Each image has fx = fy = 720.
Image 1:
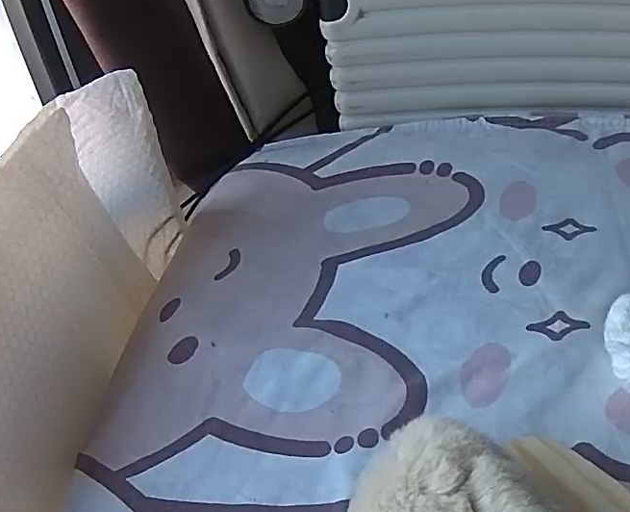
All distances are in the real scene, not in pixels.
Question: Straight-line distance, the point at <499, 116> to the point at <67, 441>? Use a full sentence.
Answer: A straight line from the point at <499, 116> to the point at <67, 441> would be 42.9 cm long.

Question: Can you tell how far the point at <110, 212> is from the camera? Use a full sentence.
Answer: Looking through the camera, the point at <110, 212> is about 59.3 cm away.

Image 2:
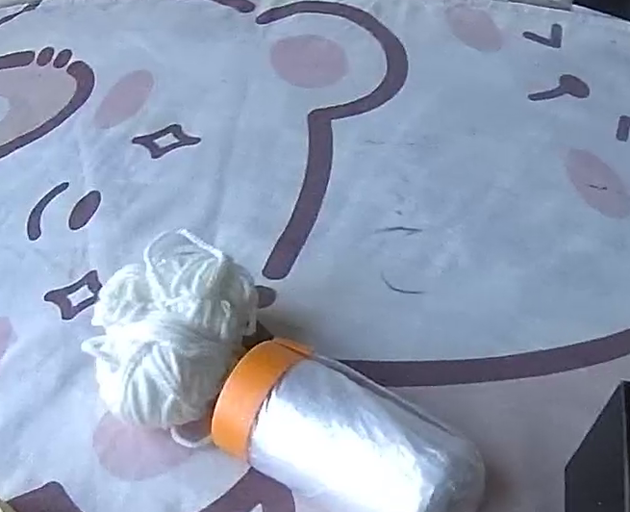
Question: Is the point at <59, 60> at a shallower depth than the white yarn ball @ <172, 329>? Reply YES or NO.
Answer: NO

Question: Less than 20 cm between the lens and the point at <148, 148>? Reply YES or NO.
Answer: NO

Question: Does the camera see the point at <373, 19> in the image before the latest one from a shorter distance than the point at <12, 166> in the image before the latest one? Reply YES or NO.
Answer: NO

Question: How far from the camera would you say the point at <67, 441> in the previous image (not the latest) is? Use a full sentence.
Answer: The point at <67, 441> in the previous image (not the latest) appears at a camera distance of 45.9 cm.

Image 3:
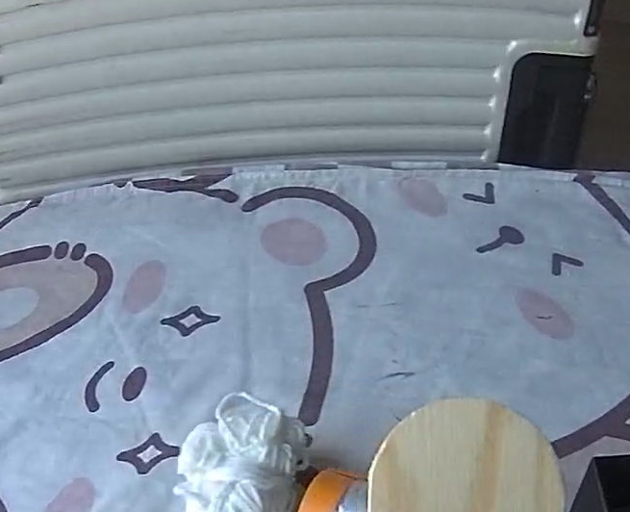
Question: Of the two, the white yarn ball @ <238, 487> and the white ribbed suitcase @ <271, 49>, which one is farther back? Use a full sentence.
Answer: Of the white yarn ball @ <238, 487> and the white ribbed suitcase @ <271, 49>, the one farther from the camera is the white ribbed suitcase.

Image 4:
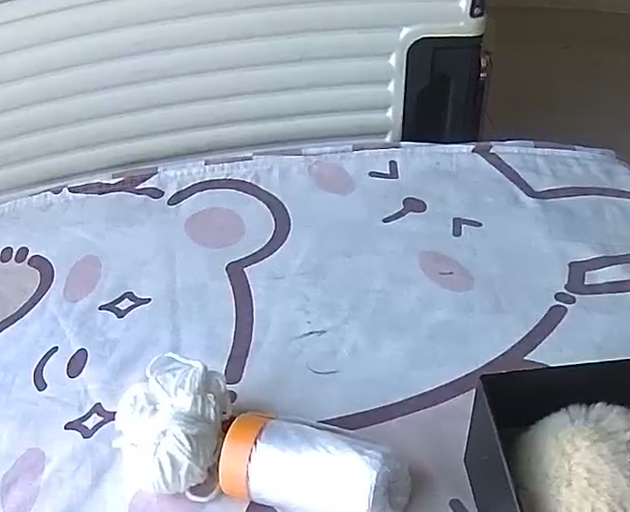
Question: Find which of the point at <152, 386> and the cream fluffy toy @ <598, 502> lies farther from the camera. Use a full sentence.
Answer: Of the point at <152, 386> and the cream fluffy toy @ <598, 502>, the one with the larger depth is the point at <152, 386>.

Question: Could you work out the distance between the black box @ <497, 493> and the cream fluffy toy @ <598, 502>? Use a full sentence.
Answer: The real-world distance between the black box @ <497, 493> and the cream fluffy toy @ <598, 502> is approximately 5.0 cm.

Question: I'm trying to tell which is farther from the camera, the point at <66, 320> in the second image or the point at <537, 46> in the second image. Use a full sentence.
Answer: Out of the point at <66, 320> in the second image and the point at <537, 46> in the second image, the one further from the camera is the point at <537, 46> in the second image.

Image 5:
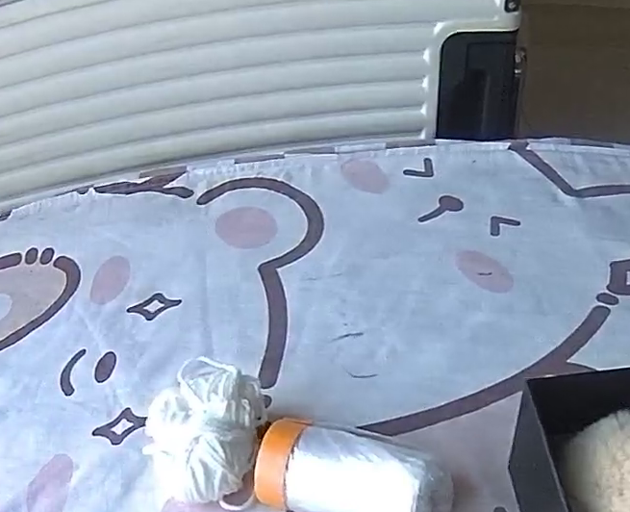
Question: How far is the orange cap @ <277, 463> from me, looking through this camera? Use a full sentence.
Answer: The orange cap @ <277, 463> lies at roughly 32.2 cm from the camera.

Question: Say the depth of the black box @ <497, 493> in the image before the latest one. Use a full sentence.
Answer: The distance between the lens and the black box @ <497, 493> in the image before the latest one is 29.7 cm.

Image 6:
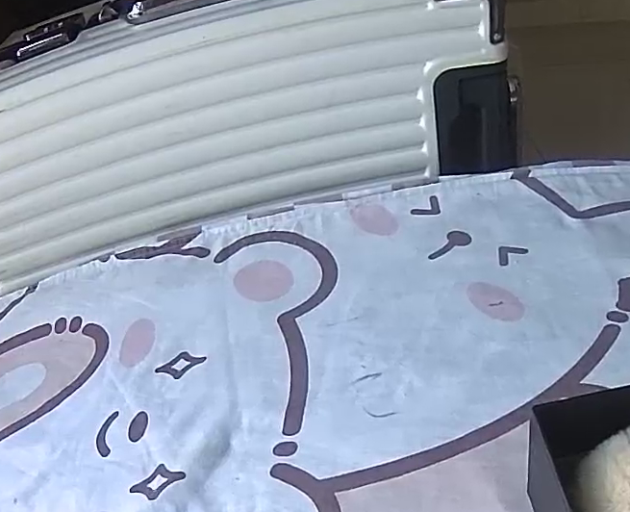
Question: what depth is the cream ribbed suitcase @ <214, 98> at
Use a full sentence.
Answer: Relative to the camera, the cream ribbed suitcase @ <214, 98> sits at a depth of 55.6 cm.

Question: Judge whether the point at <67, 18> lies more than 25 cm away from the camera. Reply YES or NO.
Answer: YES

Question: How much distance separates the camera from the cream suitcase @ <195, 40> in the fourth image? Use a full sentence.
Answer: The range from the camera to the cream suitcase @ <195, 40> in the fourth image is 54.1 cm.

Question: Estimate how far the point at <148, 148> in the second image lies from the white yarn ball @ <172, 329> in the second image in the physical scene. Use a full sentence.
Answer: The vector from the white yarn ball @ <172, 329> in the second image to the point at <148, 148> in the second image has a length of 14.9 cm.

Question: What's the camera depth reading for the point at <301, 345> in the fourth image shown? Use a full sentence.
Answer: The range from the camera to the point at <301, 345> in the fourth image shown is 43.9 cm.

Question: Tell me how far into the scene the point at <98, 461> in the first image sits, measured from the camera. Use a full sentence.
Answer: The camera sees the point at <98, 461> in the first image at a depth of 44.0 cm.

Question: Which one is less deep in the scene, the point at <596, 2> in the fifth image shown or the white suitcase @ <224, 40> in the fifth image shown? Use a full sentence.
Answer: Comparing the point at <596, 2> in the fifth image shown and the white suitcase @ <224, 40> in the fifth image shown, the smaller distance from the camera belongs to the white suitcase @ <224, 40> in the fifth image shown.

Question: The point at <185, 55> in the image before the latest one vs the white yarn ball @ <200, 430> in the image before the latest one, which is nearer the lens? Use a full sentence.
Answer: Measured from the camera, the closer of the point at <185, 55> in the image before the latest one and the white yarn ball @ <200, 430> in the image before the latest one is the white yarn ball @ <200, 430> in the image before the latest one.

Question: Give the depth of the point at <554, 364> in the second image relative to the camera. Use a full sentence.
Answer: From the lens, the point at <554, 364> in the second image is about 27.5 cm away.

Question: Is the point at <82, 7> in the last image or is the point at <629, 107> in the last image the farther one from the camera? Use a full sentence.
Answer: Given the point at <82, 7> in the last image and the point at <629, 107> in the last image, the farther one from the lens is the point at <629, 107> in the last image.

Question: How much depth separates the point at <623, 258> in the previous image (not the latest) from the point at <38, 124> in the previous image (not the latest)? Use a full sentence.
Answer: Subtracting the depth of the point at <623, 258> in the previous image (not the latest) from that of the point at <38, 124> in the previous image (not the latest) gives 8.4 cm.

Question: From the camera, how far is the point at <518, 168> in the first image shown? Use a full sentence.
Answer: The point at <518, 168> in the first image shown appears at a camera distance of 55.0 cm.

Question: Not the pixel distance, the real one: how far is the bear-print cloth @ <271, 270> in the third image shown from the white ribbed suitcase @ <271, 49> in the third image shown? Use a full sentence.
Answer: A string stretched from the bear-print cloth @ <271, 270> in the third image shown to the white ribbed suitcase @ <271, 49> in the third image shown would measure 16.1 cm.

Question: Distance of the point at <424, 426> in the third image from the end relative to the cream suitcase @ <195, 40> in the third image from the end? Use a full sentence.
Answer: In the real scene, the cream suitcase @ <195, 40> in the third image from the end and the point at <424, 426> in the third image from the end are separated by 34.4 cm, point to point.

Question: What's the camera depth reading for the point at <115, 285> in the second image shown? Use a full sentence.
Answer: From where the picture was taken, the point at <115, 285> in the second image shown is about 26.3 cm away.

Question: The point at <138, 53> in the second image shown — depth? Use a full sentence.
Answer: The point at <138, 53> in the second image shown appears at a camera distance of 42.3 cm.

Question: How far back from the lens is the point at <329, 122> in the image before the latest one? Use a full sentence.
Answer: The z-distance from the camera to the point at <329, 122> in the image before the latest one is 58.5 cm.

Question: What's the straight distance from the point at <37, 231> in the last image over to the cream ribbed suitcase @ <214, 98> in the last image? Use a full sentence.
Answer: The straight-line distance between the point at <37, 231> in the last image and the cream ribbed suitcase @ <214, 98> in the last image is 19.4 cm.

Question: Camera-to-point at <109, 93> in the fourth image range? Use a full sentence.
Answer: Along the camera's viewing axis, the point at <109, 93> in the fourth image is 55.9 cm out.

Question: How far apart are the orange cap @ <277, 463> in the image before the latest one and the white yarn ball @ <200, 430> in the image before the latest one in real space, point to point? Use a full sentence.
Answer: Going straight from the orange cap @ <277, 463> in the image before the latest one to the white yarn ball @ <200, 430> in the image before the latest one covers 4.5 cm.

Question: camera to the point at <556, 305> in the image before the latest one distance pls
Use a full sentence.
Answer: The point at <556, 305> in the image before the latest one is at a depth of 43.8 cm.

